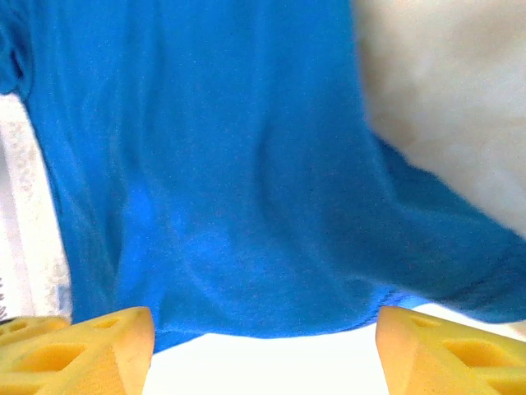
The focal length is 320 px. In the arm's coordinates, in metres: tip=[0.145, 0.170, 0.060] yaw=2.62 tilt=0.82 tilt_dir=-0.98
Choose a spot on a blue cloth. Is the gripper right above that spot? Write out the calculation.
Blue cloth: pixel (231, 197)
Spot straight below the gripper: (345, 281)
Gap right in the picture ≈ -0.069 m
Gap up in the picture ≈ 0.027 m
Picture right, in the arm's axes = (cos(yaw), sin(yaw)) = (cos(2.62), sin(2.62)) = (-0.867, 0.498)
Picture up, in the arm's axes = (-sin(yaw), cos(yaw)) = (-0.498, -0.867)
Move = gap right × picture right + gap up × picture up = -0.069 × (-0.867, 0.498) + 0.027 × (-0.498, -0.867) = (0.046, -0.058) m
Goal = tip + move = (0.145, 0.170) + (0.046, -0.058) = (0.191, 0.112) m
Length of the move = √(0.046² + (-0.058)²) = 0.074 m
Lined up (within 0.02 m)? 0.074 ≥ 0.02, so no
